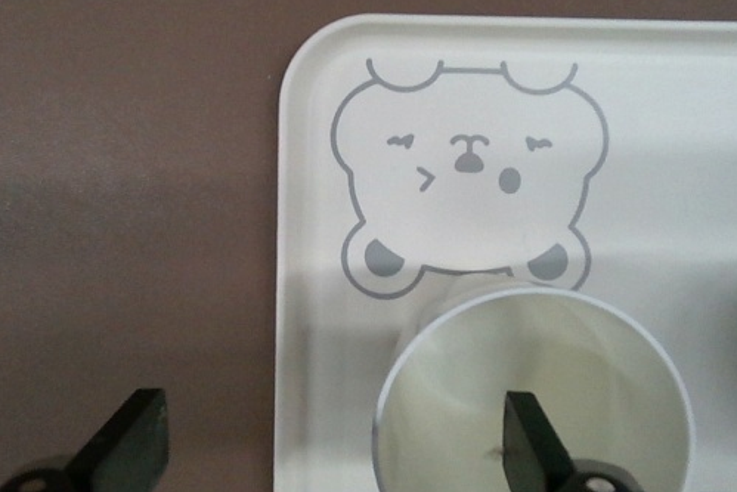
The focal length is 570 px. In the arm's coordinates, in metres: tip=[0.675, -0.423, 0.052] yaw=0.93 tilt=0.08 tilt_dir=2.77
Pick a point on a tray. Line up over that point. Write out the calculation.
Tray: at (656, 155)
Going straight down, the gripper lands at: (347, 365)
Error right in the image ≈ 0.119 m
Error up in the image ≈ 0.078 m
Image right, in the arm's axes = (cos(yaw), sin(yaw)) = (cos(0.93), sin(0.93)) = (0.598, 0.802)
Image up, in the arm's axes = (-sin(yaw), cos(yaw)) = (-0.802, 0.598)
Move = error right × image right + error up × image up = 0.119 × (0.598, 0.802) + 0.078 × (-0.802, 0.598) = (0.009, 0.142) m
New position = tip + move = (0.675, -0.423) + (0.009, 0.142) = (0.684, -0.281) m
Length of the move = √(0.009² + 0.142²) = 0.142 m
Lined up before moving (within 0.02 m)? 0.142 ≥ 0.02, so no
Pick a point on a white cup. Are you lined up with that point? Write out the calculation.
White cup: at (610, 392)
Going straight down, the gripper lands at: (347, 365)
Error right in the image ≈ 0.091 m
Error up in the image ≈ -0.003 m
Image right, in the arm's axes = (cos(yaw), sin(yaw)) = (cos(0.93), sin(0.93)) = (0.598, 0.802)
Image up, in the arm's axes = (-sin(yaw), cos(yaw)) = (-0.802, 0.598)
Move = error right × image right + error up × image up = 0.091 × (0.598, 0.802) + (-0.003) × (-0.802, 0.598) = (0.057, 0.071) m
New position = tip + move = (0.675, -0.423) + (0.057, 0.071) = (0.732, -0.352) m
Length of the move = √(0.057² + 0.071²) = 0.091 m
Lined up (within 0.02 m)? 0.091 ≥ 0.02, so no
